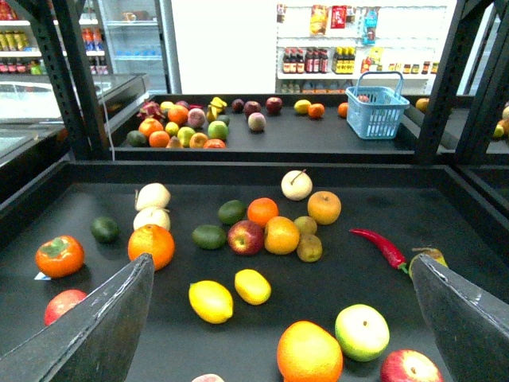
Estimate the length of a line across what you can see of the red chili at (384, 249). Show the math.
True size ≈ 13.2 cm
Edge pixels: (361, 229), (405, 266)
Size in pixels = √((405 − 361)² + (266 − 229)²) = 57 px
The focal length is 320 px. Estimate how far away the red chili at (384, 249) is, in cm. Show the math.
Depth = focal length × true size ÷ size in pixels = 320 × 13.2 ÷ 57 = 74.1 cm
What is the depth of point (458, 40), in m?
0.807
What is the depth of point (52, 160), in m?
0.954
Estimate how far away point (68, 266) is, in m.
0.641
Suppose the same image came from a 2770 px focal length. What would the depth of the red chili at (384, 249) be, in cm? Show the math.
Depth = focal length × true size ÷ size in pixels = 2770 × 13.2 ÷ 57 = 641.5 cm
